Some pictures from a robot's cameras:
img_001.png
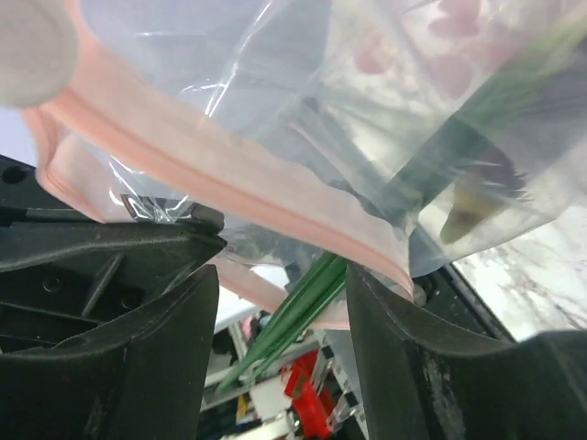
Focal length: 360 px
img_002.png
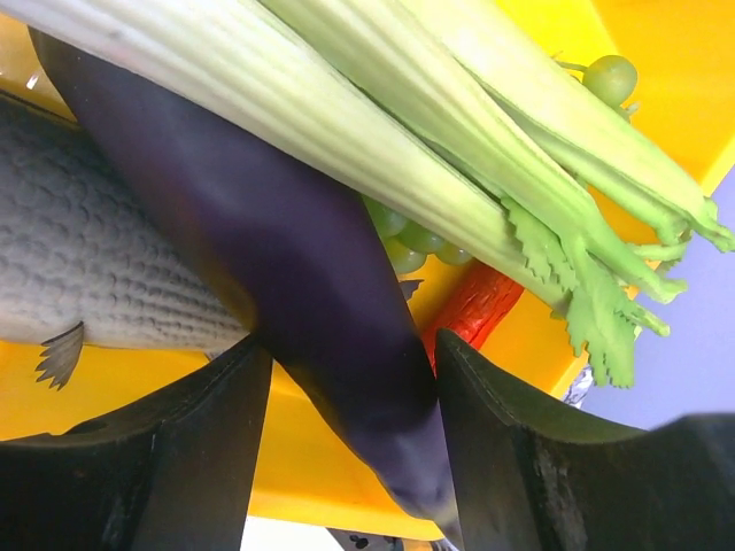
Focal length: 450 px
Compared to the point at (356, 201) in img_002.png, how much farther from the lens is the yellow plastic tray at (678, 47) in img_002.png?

Just about 0.075 metres.

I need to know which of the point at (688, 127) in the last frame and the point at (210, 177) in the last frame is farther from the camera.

The point at (688, 127) in the last frame is the more distant one.

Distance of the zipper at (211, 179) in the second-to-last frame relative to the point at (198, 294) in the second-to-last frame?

I'd say 0.054 metres.

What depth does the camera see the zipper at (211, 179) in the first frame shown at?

Looks like 0.074 metres.

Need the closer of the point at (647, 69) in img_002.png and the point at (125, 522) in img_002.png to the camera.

The point at (125, 522) in img_002.png, by the look of it.

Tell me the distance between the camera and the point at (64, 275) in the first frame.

0.145 metres, roughly.

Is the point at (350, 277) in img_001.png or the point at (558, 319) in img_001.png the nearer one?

Going with the point at (350, 277) in img_001.png.

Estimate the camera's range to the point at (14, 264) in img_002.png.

The camera is 0.106 metres from the point at (14, 264) in img_002.png.

